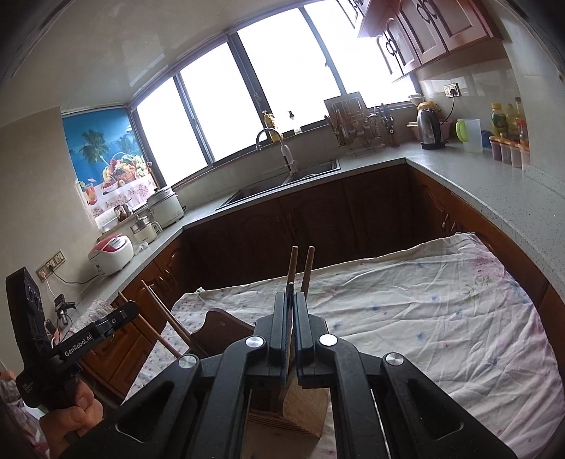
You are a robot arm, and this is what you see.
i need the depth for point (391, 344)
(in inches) roughly 9.8 in
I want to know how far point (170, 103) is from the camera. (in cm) roughly 164.7 cm
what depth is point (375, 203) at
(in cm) roughly 101.9 cm
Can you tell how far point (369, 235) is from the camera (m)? roughly 1.105 m
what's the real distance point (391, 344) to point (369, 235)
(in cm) roughly 92.3 cm
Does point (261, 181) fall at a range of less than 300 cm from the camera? yes
